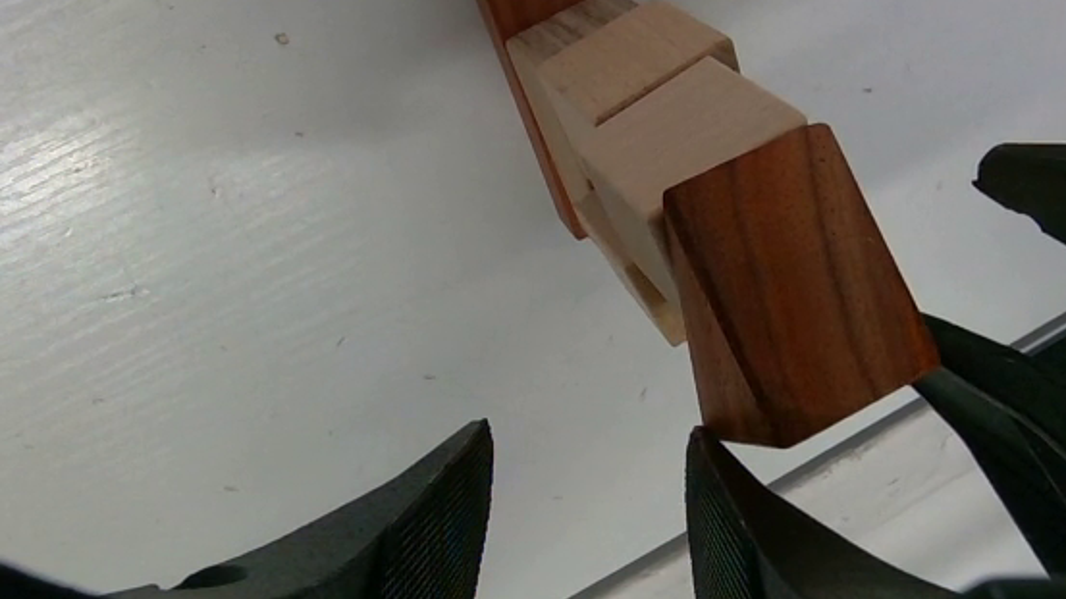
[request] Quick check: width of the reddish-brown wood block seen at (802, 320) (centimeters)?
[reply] approx. 3 centimeters
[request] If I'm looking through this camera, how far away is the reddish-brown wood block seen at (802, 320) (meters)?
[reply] approx. 0.11 meters
